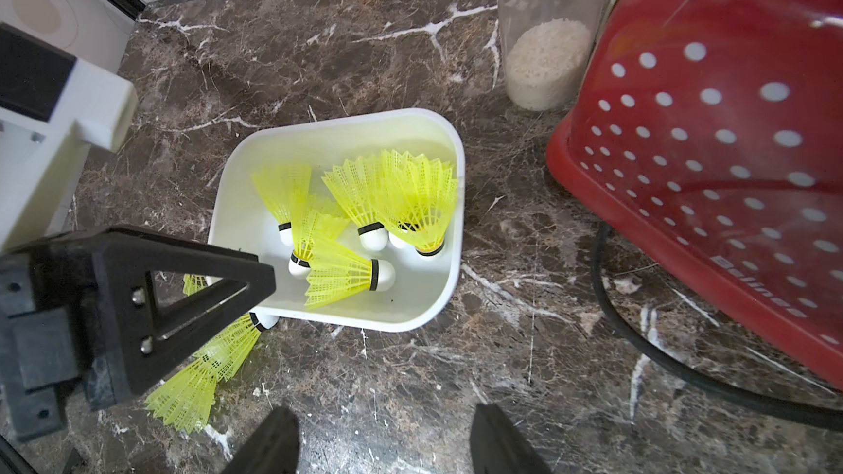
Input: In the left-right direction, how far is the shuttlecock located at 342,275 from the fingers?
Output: 3.9 cm left
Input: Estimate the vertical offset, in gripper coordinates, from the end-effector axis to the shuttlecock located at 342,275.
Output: 7.0 cm down
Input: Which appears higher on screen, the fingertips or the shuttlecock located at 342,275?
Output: the shuttlecock located at 342,275
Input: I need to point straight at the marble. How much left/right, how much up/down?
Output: 1.8 cm left, 11.0 cm up
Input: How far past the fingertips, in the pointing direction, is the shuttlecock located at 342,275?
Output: about 18.1 cm
